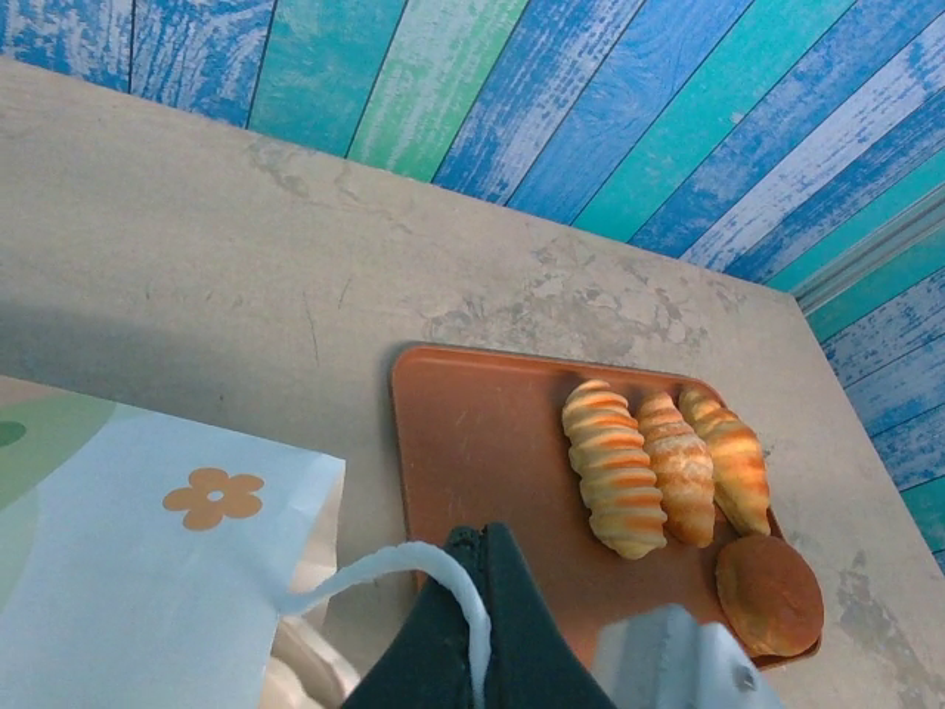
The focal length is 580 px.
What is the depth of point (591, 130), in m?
0.60
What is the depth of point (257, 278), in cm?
43.1
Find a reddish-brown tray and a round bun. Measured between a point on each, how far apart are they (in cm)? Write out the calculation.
Reddish-brown tray: at (488, 443), depth ≈ 44.8 cm
Round bun: at (768, 591), depth ≈ 45.0 cm
Gap in the image plane ≈ 25.0 cm
Depth gap = 45.0 - 44.8 = 0.2 cm
Total distance = √(gap in the image plane² + depth gap²) = √(25.0² + 0.2²) = 25.0 cm
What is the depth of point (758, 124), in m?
0.63
